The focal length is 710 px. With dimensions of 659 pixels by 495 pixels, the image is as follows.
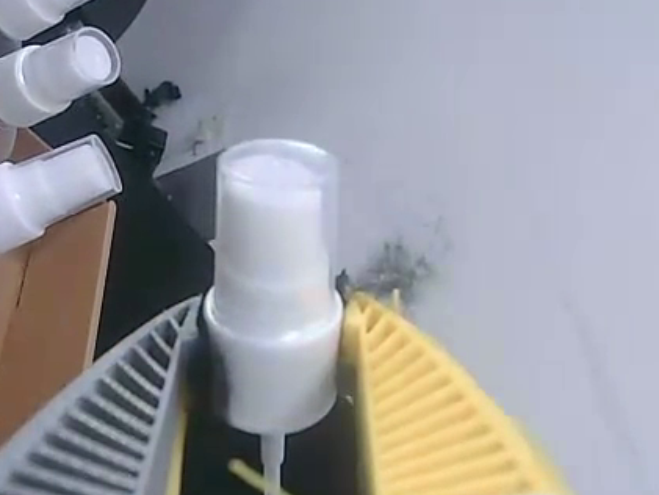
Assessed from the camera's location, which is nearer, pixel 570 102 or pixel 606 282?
pixel 606 282

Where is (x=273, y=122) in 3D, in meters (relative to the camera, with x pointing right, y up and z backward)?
(-0.108, 0.238, -1.348)

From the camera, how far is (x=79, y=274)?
33.6cm

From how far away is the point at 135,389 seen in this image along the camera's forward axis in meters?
0.101

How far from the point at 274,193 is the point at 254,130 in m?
1.297

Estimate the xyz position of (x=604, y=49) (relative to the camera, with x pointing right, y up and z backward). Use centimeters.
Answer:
(37.9, 27.3, -97.8)

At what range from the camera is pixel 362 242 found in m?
1.075

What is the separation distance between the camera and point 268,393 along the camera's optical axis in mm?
116

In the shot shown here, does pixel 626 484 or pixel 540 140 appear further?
pixel 540 140

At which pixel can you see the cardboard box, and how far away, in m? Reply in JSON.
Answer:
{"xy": [49, 310], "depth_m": 0.331}

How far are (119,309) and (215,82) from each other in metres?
1.161

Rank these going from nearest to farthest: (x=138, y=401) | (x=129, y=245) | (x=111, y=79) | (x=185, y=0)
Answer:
(x=138, y=401) → (x=111, y=79) → (x=129, y=245) → (x=185, y=0)

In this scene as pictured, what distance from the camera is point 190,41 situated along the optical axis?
5.356 ft

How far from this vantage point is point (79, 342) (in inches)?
12.14

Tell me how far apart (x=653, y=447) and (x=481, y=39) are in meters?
0.659

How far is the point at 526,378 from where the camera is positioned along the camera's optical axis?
0.839m

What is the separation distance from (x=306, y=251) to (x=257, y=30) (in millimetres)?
1481

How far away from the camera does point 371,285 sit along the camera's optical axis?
102.7 centimetres
